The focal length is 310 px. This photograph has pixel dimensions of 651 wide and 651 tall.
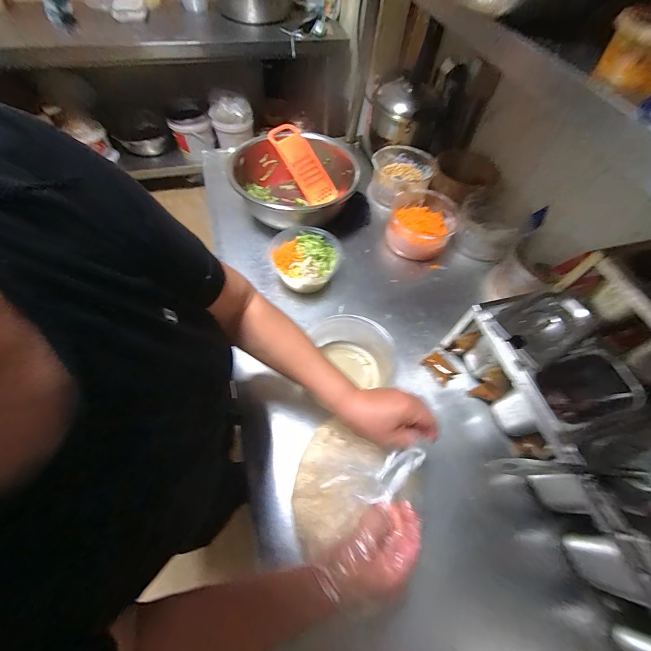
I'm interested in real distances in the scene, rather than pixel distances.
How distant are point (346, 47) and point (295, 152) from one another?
1210 millimetres

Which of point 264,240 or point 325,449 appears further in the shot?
point 264,240

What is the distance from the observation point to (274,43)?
1571 mm

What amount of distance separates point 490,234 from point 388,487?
2.203ft

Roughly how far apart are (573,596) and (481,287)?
0.588m

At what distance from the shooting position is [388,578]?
30.5 cm

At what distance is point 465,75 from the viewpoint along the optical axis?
0.849 meters

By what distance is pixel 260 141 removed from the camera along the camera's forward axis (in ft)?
2.775

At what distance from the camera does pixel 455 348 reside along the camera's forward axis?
2.094ft

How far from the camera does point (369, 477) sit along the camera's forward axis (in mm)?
389

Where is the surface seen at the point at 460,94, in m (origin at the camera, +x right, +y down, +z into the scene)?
(0.392, -0.672, 0.888)

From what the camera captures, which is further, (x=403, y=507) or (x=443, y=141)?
(x=443, y=141)

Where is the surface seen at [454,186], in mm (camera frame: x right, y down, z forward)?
(355, -382, 842)

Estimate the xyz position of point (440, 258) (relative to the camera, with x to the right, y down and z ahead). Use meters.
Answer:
(0.303, -0.177, 0.808)

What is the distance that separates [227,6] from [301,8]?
1.483ft

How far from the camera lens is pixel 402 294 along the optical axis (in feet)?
2.466

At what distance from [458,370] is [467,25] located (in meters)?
0.586

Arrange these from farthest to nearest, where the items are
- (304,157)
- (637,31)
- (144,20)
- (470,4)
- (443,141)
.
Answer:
(144,20) → (443,141) → (304,157) → (470,4) → (637,31)

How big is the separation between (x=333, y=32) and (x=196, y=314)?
1765 millimetres

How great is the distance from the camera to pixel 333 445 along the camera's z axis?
1.594 ft

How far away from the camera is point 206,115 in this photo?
1.790 meters

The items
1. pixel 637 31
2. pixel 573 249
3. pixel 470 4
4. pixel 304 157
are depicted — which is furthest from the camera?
pixel 304 157

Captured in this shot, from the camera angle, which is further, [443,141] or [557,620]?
[443,141]
